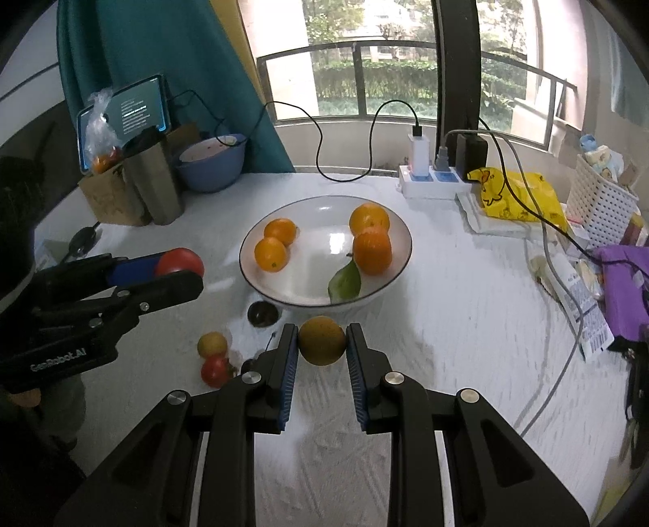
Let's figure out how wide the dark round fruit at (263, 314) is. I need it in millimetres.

30mm

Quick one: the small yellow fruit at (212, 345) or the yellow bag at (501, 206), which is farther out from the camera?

The yellow bag

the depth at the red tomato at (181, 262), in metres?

0.135m

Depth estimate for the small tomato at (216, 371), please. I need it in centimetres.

17.1cm

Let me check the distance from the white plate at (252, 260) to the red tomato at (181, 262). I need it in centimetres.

12.3cm

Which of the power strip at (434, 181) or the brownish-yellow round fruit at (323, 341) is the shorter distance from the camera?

The brownish-yellow round fruit

